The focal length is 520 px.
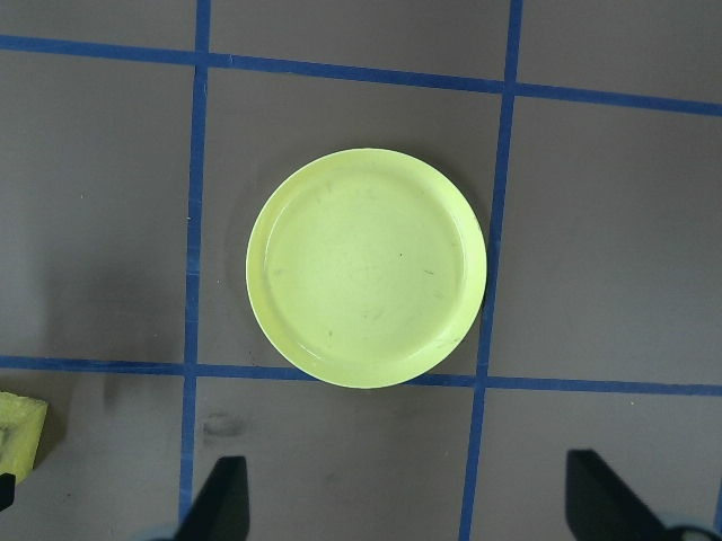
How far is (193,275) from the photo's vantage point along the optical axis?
0.406m

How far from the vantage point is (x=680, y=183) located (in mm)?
431

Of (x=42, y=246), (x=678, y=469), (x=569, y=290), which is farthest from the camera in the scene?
(x=678, y=469)

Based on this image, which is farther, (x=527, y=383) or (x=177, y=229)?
(x=527, y=383)

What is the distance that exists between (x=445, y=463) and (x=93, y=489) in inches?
11.42

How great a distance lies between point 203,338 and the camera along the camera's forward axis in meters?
0.413

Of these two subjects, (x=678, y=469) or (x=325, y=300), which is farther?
(x=678, y=469)

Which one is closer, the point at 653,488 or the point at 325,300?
the point at 325,300

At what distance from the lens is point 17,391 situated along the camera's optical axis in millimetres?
406

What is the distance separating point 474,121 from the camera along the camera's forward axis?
40.9 centimetres

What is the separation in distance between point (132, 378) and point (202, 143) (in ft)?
0.630

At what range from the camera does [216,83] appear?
1.275 ft

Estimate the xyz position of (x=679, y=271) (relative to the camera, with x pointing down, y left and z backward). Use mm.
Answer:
(1, -266, -441)

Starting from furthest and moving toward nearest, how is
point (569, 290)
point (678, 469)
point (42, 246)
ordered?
point (678, 469), point (569, 290), point (42, 246)

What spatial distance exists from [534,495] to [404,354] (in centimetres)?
17.7

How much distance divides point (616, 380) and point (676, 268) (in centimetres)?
10.7

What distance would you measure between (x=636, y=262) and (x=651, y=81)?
14.6 cm

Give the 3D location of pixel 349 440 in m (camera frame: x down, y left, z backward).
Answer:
(0.142, 0.014, -0.435)

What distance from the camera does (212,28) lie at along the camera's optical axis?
1.258 feet

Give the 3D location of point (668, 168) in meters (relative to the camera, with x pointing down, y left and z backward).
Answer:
(-0.084, -0.249, -0.429)

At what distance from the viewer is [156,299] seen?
0.406 meters

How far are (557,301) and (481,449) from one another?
14.2 cm

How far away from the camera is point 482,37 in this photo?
401 mm
